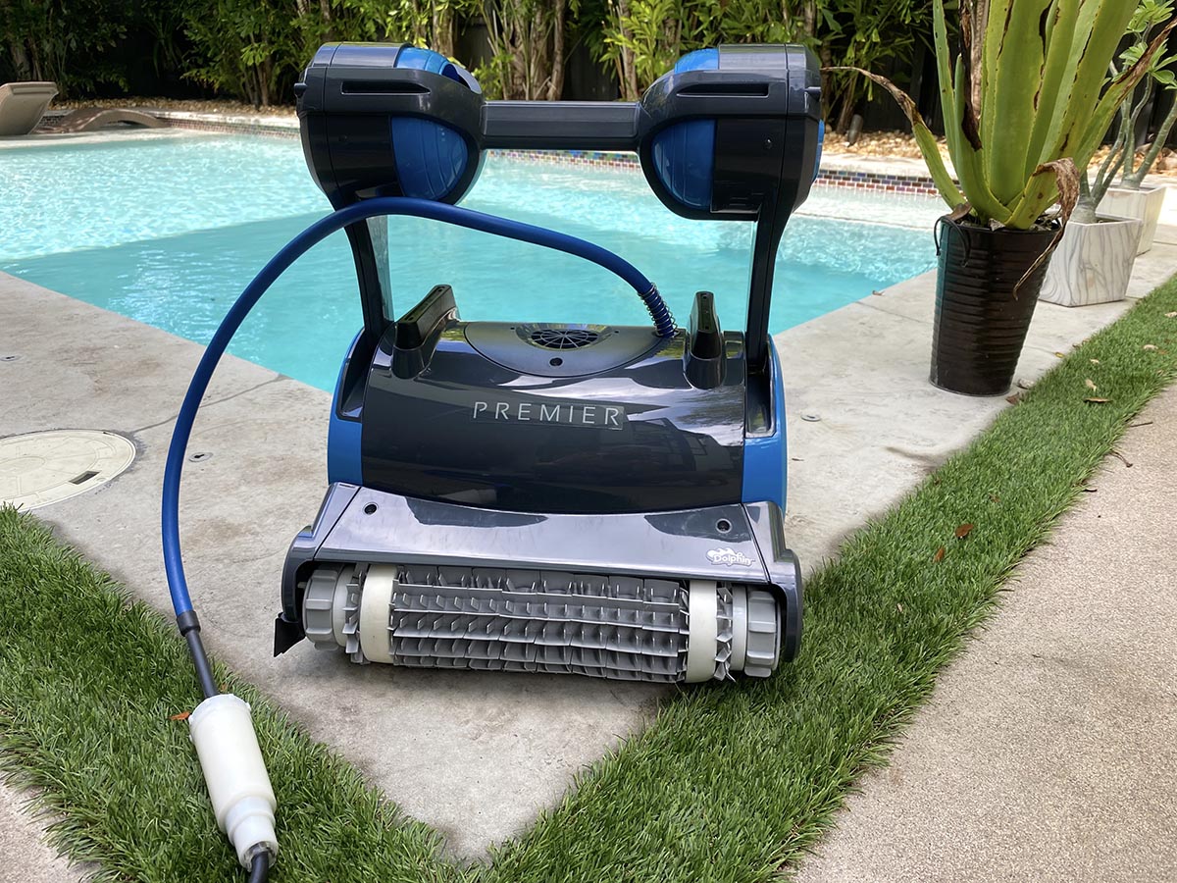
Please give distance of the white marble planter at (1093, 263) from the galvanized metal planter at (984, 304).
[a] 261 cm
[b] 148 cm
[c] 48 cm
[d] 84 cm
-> [d]
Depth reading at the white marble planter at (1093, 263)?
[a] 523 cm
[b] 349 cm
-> [b]
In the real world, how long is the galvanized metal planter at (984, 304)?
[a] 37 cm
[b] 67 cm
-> [a]
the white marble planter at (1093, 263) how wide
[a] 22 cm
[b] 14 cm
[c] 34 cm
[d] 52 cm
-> [c]
